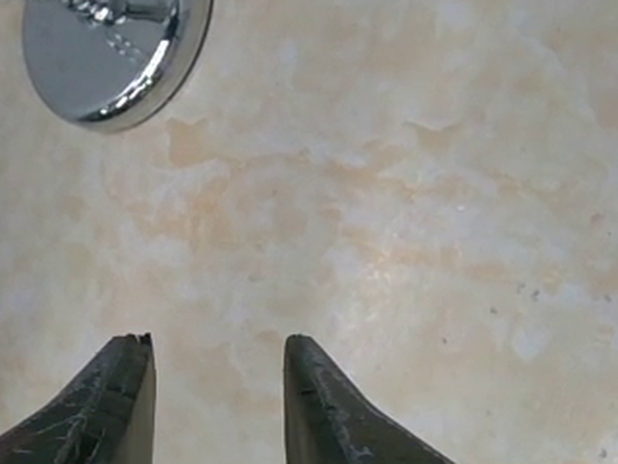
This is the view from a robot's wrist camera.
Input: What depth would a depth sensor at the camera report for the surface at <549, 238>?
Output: 0.355 metres.
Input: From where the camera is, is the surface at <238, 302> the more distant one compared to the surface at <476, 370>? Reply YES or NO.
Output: YES
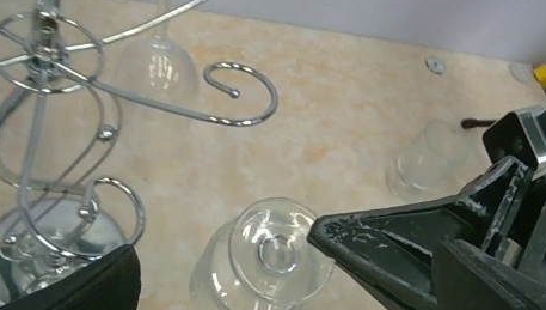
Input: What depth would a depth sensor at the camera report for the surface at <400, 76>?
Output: 0.889 metres.
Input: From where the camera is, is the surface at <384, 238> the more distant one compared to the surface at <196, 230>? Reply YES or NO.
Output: NO
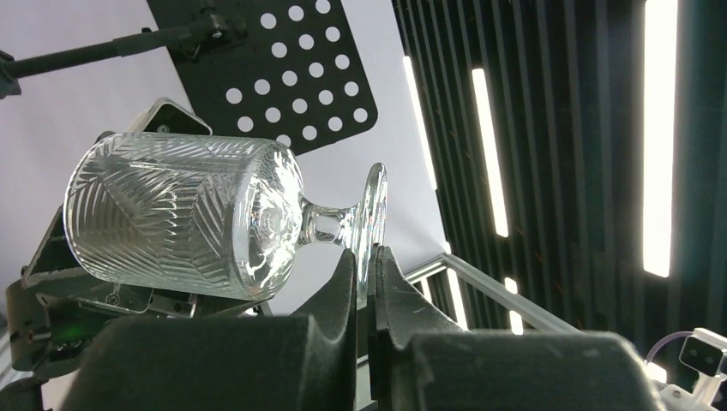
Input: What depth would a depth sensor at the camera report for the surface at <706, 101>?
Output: 1.336 metres.
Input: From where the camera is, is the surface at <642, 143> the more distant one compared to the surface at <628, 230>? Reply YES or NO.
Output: NO
